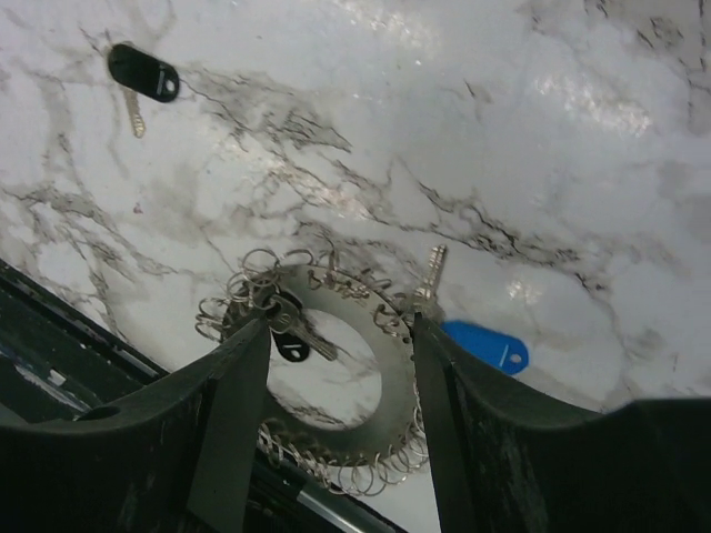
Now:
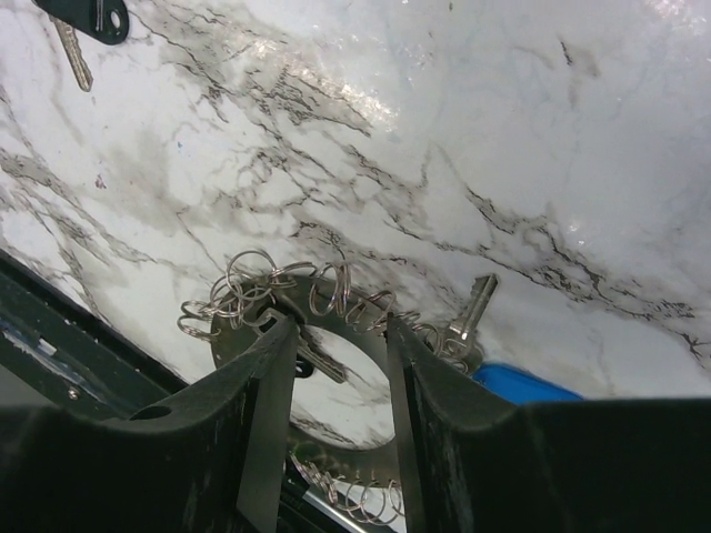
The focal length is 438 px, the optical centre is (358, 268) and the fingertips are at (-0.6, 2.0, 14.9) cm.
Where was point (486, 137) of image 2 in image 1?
[427, 146]
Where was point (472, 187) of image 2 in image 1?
[422, 181]
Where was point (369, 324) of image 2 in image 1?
[354, 300]
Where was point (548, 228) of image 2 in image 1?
[475, 205]
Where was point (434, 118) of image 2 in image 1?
[393, 136]
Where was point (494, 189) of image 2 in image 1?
[437, 181]
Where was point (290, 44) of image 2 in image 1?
[295, 95]
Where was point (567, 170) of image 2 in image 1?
[481, 163]
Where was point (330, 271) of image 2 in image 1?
[324, 259]
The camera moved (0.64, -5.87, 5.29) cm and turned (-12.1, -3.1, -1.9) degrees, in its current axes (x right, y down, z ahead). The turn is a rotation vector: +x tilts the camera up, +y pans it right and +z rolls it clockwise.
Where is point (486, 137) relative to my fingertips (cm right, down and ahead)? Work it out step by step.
In image 1: (427, 146)
Lens distortion: small
With the camera's turn undone = (427, 146) rotated by (12.1, 3.1, 1.9) degrees = (465, 39)
Disparity in y = 39 - 137 = -98 px
Pixels from centre = 39 - 268 = -229 px
Depth = (focal length * move down - pixels from centre * move ahead) / disparity = (438 * (-5.87) - (-229) * 5.29) / (-98) = (-2571.06 - (-1211.41)) / (-98) = -1359.65 / (-98) = 13.9 cm
Right of the camera = (x - centre x) * depth / focal length = (486 - 358) * 13.9 / 438 = 4.1 cm
Down from the camera = (y - centre y) * depth / focal length = (137 - 268) * 13.9 / 438 = -4.2 cm
From the fingertips = (right, down, depth) - fingertips = (4.1, -4.2, 13.9) - (-0.6, 2.0, 14.9) = (4.7, -6.2, -1.0) cm
Would the fingertips close on that exact spot? no
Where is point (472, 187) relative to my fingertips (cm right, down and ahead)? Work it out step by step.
In image 1: (422, 181)
Lens distortion: small
With the camera's turn undone = (422, 181) rotated by (12.1, 3.1, 1.9) degrees = (456, 80)
Disparity in y = 80 - 187 = -107 px
Pixels from centre = 80 - 268 = -188 px
Depth = (focal length * move down - pixels from centre * move ahead) / disparity = (438 * (-5.87) - (-188) * 5.29) / (-107) = (-2571.06 - (-994.52)) / (-107) = -1576.54 / (-107) = 14.7 cm
Right of the camera = (x - centre x) * depth / focal length = (472 - 358) * 14.7 / 438 = 3.8 cm
Down from the camera = (y - centre y) * depth / focal length = (187 - 268) * 14.7 / 438 = -2.7 cm
From the fingertips = (right, down, depth) - fingertips = (3.8, -2.7, 14.7) - (-0.6, 2.0, 14.9) = (4.4, -4.7, -0.2) cm
Would the fingertips close on that exact spot? no
